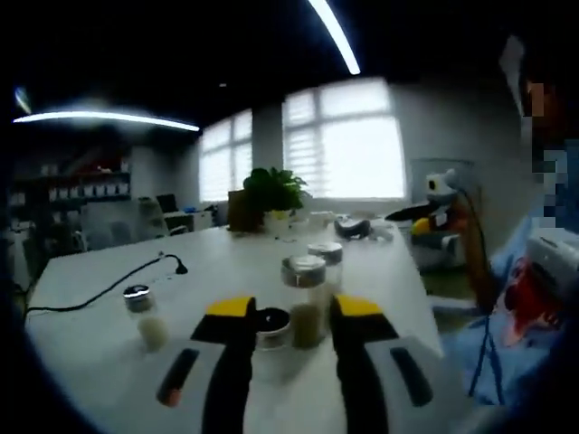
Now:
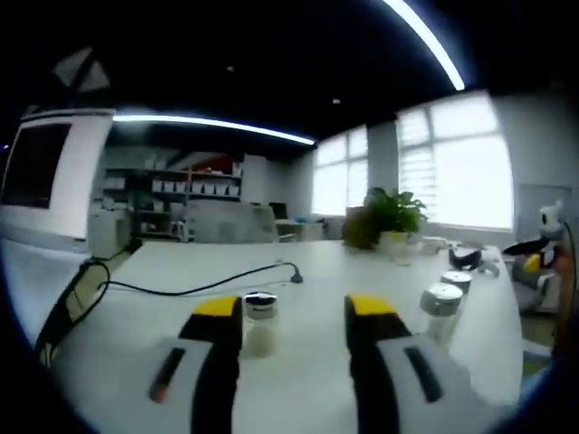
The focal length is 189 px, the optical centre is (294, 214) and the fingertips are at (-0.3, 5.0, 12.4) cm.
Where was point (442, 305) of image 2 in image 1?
[305, 276]
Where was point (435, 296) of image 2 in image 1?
[293, 268]
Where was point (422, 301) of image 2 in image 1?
[282, 276]
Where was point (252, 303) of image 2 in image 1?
[130, 297]
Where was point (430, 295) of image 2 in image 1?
[288, 268]
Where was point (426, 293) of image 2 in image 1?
[285, 266]
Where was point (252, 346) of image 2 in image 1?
[148, 341]
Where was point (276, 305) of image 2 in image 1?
[151, 295]
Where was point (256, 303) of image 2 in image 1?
[132, 296]
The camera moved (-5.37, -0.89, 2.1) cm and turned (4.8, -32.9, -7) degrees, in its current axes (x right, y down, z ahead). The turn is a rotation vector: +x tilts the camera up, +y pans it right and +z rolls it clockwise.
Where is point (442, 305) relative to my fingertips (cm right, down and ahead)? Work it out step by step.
In image 1: (305, 276)
Lens distortion: too large to triangulate
Depth by eye ≈ 14.0 cm
Right of the camera ≈ 16.1 cm
Down from the camera ≈ 9.8 cm
From the fingertips = (right, down, depth) - fingertips = (16.1, 9.8, 14.0) - (-0.3, 5.0, 12.4) = (16.4, 4.8, 1.6) cm
Would the fingertips close on that exact spot? no
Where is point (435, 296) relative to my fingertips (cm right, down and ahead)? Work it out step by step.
In image 1: (293, 268)
Lens distortion: too large to triangulate
Depth by eye ≈ 15.1 cm
Right of the camera ≈ 15.5 cm
Down from the camera ≈ 9.0 cm
From the fingertips = (right, down, depth) - fingertips = (15.5, 9.0, 15.1) - (-0.3, 5.0, 12.4) = (15.8, 4.0, 2.7) cm
Would the fingertips close on that exact spot? no
